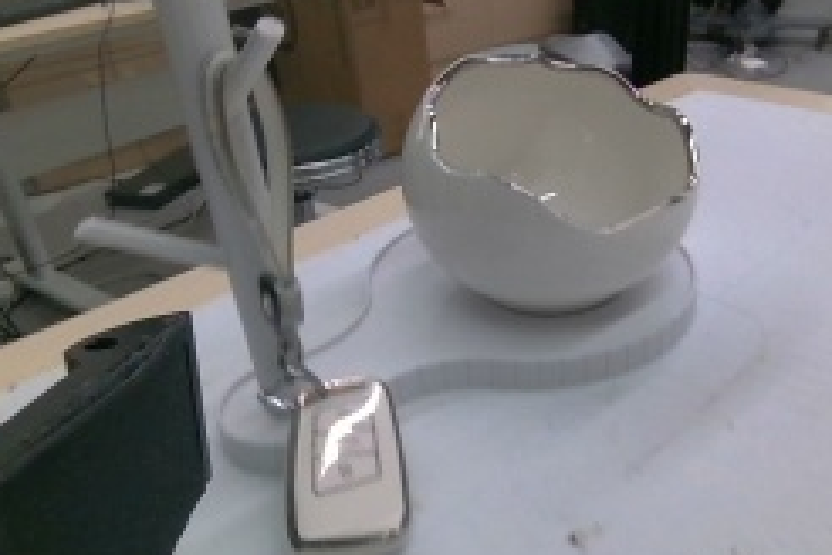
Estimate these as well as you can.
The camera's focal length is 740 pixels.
The white car key fob is at a depth of 9.6 inches.
In this image, the depth of the bowl is roughly 15.4 inches.
The real-world width of the bowl is close to 4.9 inches.
